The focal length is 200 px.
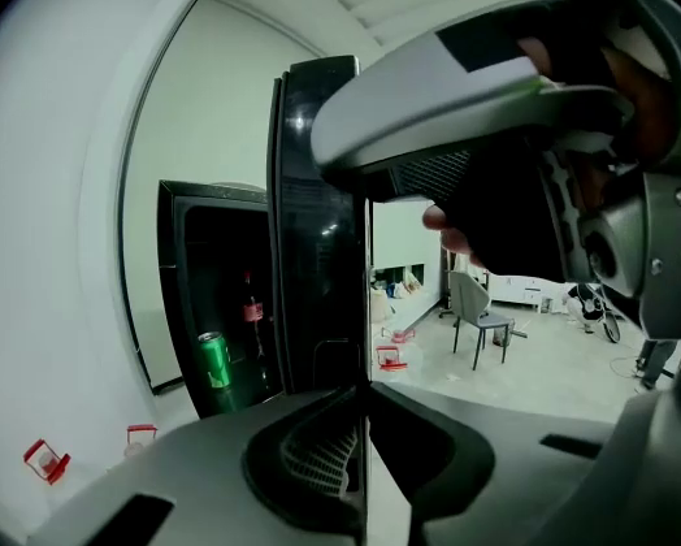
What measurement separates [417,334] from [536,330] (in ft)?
5.618

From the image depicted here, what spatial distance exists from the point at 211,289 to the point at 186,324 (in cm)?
30.1

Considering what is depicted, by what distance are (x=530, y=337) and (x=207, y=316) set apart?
300.6cm

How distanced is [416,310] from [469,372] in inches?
44.18

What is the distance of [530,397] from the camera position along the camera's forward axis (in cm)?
86.4

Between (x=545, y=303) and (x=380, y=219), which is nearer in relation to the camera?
(x=380, y=219)

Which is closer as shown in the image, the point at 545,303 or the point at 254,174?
the point at 254,174

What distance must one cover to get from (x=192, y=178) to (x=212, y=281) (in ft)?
1.878

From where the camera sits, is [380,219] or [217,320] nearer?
[217,320]

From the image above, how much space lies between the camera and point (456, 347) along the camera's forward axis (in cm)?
174.6

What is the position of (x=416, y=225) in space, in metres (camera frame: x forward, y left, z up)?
(2.793, -1.131, 0.731)

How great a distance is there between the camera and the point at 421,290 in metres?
2.818

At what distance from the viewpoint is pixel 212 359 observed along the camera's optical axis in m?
0.369

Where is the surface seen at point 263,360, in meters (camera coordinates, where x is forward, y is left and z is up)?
(0.529, 0.230, -0.252)

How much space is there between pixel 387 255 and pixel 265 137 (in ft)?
5.212

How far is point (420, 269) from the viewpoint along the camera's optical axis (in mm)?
3267

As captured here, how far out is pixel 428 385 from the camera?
4.075ft

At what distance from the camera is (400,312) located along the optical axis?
195.4cm

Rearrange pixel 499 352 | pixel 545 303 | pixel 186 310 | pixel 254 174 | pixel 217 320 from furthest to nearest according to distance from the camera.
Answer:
pixel 545 303 > pixel 499 352 > pixel 254 174 > pixel 217 320 > pixel 186 310

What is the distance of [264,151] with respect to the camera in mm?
984

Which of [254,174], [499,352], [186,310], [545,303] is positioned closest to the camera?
[186,310]

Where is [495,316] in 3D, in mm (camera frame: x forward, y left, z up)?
(1406, -1375, -374)

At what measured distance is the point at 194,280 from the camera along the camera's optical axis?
1.519 feet
